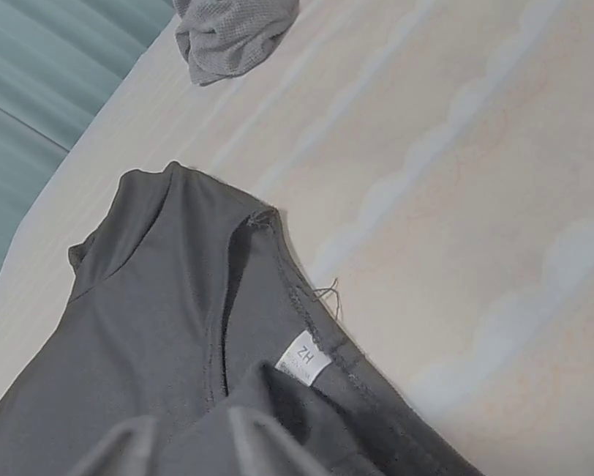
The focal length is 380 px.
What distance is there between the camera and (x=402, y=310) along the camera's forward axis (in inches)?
5.44

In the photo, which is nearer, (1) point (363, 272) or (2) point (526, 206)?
(2) point (526, 206)

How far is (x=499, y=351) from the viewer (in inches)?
4.32

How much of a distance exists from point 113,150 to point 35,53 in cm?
109.5

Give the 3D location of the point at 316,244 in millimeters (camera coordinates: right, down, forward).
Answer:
(9, 3, 182)

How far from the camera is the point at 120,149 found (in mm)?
569

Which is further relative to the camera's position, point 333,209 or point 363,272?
point 333,209

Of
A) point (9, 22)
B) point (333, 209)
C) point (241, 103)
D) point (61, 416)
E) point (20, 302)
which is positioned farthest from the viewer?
point (9, 22)

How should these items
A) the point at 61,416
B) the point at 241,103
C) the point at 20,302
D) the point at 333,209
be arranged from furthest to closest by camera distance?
1. the point at 20,302
2. the point at 241,103
3. the point at 61,416
4. the point at 333,209

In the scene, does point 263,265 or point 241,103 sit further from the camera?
point 241,103

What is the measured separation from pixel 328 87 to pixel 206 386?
0.191m

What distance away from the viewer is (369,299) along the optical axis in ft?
0.492

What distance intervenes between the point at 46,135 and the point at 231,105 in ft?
5.044

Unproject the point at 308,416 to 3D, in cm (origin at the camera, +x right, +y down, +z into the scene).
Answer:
(0.6, 6.0, 12.5)

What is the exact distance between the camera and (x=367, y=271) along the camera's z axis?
0.156 meters

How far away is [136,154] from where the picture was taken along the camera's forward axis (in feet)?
1.552

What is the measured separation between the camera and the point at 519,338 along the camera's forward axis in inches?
4.25

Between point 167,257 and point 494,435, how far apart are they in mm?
218

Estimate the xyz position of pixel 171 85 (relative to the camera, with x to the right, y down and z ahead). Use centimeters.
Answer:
(-18.7, -24.0, 54.1)

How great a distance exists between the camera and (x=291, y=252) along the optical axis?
190 mm

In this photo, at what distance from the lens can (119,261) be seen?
0.312 m

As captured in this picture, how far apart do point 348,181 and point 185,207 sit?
0.128m

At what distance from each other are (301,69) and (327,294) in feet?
0.602
